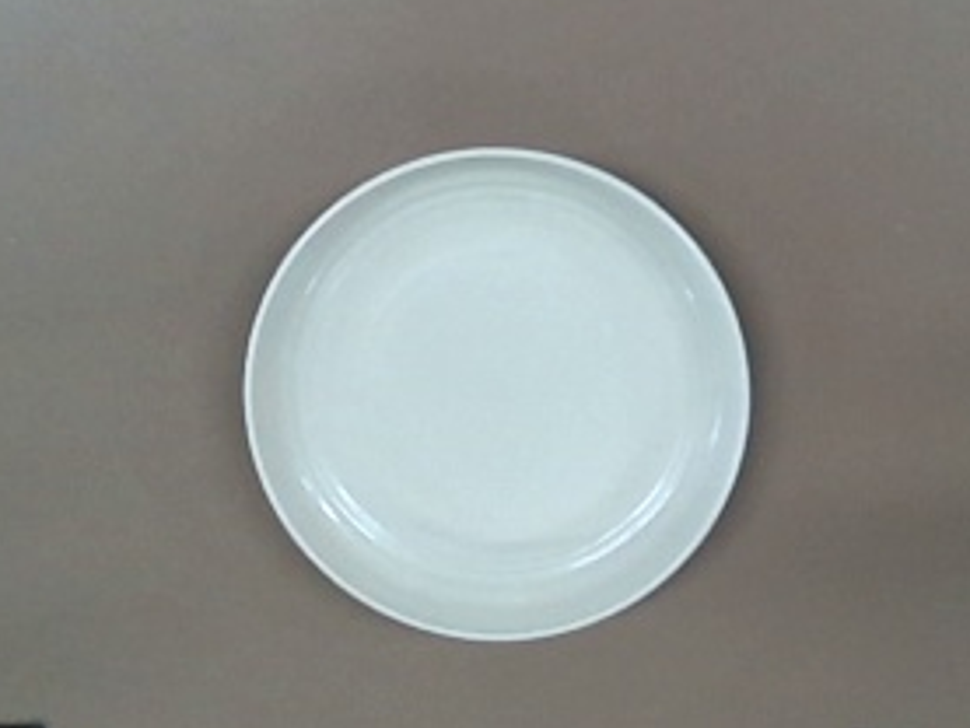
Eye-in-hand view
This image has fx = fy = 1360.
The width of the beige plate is 20 centimetres.
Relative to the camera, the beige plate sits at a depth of 55 centimetres.
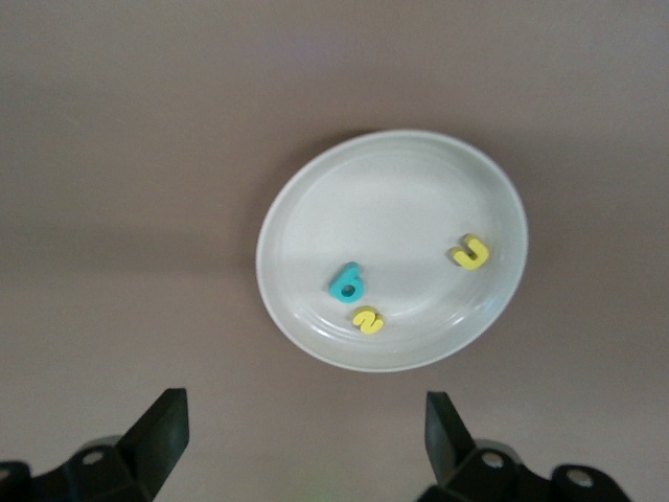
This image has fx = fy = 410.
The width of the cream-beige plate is 20 centimetres.
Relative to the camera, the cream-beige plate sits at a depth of 29 centimetres.
